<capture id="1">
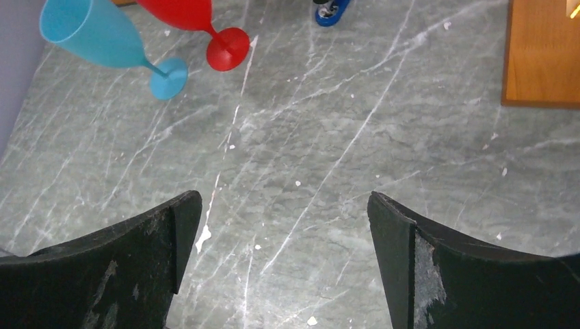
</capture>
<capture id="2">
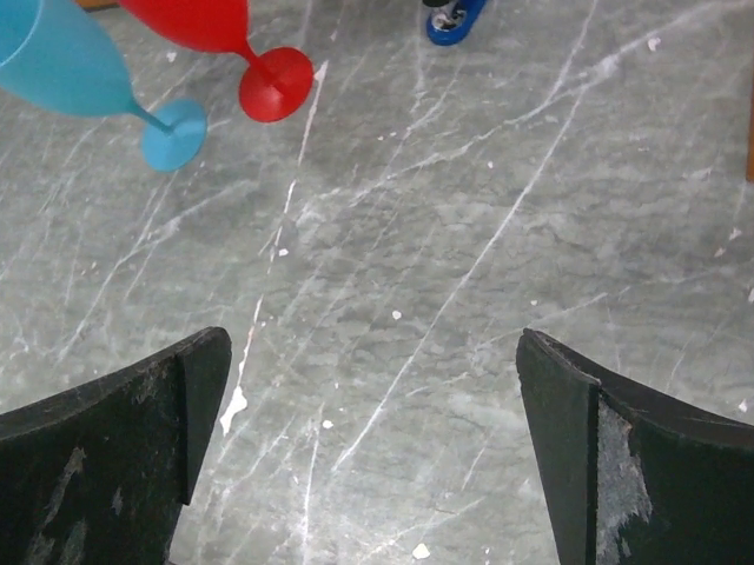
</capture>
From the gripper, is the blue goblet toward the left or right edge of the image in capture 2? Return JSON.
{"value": "left"}
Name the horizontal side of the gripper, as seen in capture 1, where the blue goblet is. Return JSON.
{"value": "left"}
